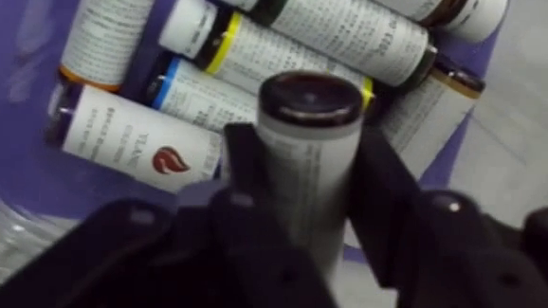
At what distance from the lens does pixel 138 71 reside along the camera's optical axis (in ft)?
0.829

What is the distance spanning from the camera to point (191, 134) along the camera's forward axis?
23.3cm

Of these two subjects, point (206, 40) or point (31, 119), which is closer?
point (206, 40)

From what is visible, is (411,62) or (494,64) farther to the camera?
(494,64)

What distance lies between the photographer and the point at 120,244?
0.111m

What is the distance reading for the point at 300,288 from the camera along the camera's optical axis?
9.8 centimetres

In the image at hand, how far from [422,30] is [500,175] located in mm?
78

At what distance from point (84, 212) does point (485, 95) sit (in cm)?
16.4

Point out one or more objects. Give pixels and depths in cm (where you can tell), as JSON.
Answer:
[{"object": "whitish bottle", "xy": [309, 166], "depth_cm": 15.5}, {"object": "orange band", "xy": [116, 6]}]

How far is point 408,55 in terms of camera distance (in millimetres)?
242

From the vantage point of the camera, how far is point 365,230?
0.158m

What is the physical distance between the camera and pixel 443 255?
11.3 cm

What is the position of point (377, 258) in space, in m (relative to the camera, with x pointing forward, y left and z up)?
(0.150, -0.021, -0.021)

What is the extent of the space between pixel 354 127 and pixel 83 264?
0.073 m

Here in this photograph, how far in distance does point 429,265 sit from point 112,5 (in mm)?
146

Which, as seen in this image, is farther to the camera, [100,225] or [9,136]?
[9,136]

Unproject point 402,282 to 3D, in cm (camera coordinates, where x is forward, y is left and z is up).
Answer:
(13.9, -2.4, -2.4)

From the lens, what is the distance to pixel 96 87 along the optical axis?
236mm
